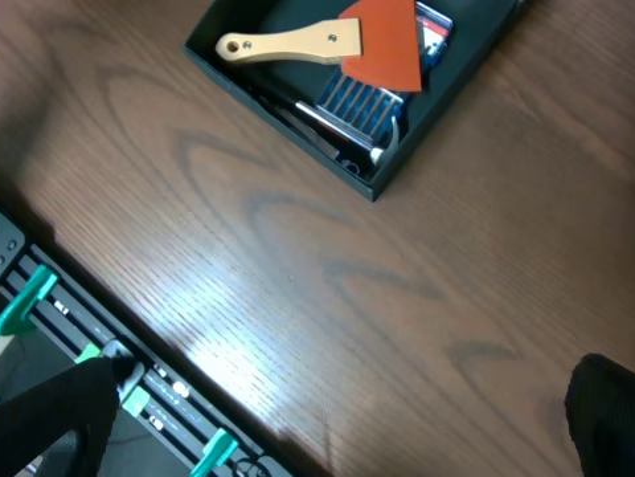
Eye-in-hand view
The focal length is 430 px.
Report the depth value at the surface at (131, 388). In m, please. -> ~0.401 meters.
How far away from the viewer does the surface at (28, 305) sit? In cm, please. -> ~41.2 centimeters.
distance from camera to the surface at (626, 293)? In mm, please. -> ~373 millimeters.
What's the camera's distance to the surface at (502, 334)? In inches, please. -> ~15.1 inches.
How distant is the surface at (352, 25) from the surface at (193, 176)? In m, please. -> ~0.204 meters.
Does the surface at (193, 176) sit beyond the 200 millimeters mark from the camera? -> Yes.
